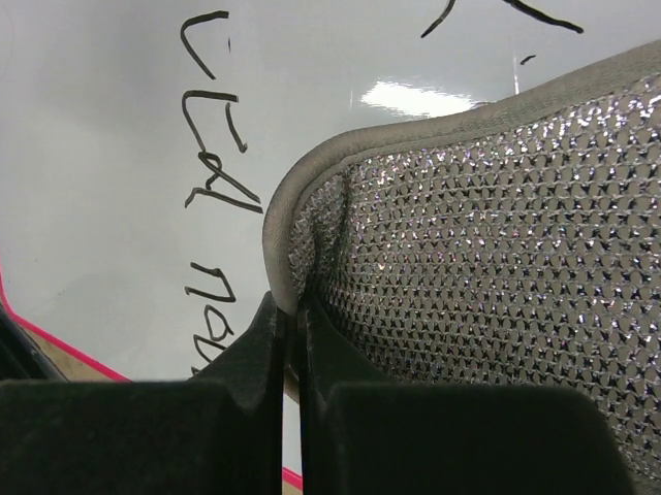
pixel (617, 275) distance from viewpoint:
10.1cm.
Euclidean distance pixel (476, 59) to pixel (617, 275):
6.0cm.
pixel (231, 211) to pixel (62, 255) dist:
15.7cm.
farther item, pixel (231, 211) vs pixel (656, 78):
Pixel (231, 211).
